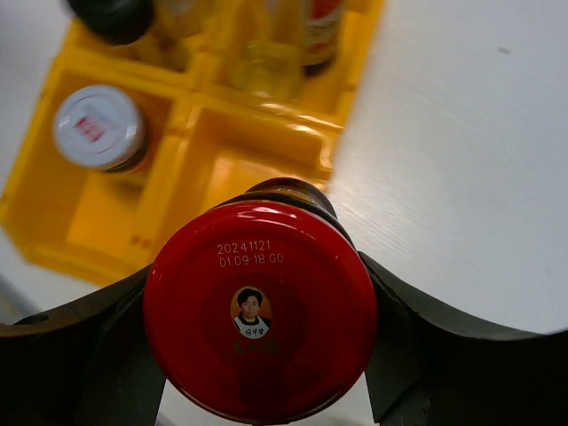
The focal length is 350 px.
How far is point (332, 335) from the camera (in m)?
0.09
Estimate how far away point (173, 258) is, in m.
0.09
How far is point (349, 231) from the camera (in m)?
0.33
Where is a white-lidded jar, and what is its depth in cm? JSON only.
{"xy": [99, 126], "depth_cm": 25.0}
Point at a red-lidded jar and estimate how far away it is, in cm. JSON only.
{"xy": [261, 305], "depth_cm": 9.3}
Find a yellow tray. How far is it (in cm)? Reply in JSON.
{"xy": [93, 226], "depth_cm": 34.2}
